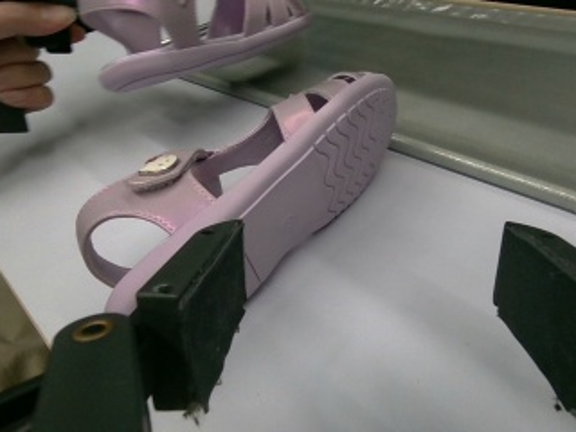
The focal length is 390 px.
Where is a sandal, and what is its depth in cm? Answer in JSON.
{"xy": [317, 143], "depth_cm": 16.3}
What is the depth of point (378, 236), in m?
0.203
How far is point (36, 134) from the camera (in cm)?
33.7
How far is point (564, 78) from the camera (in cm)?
29.6
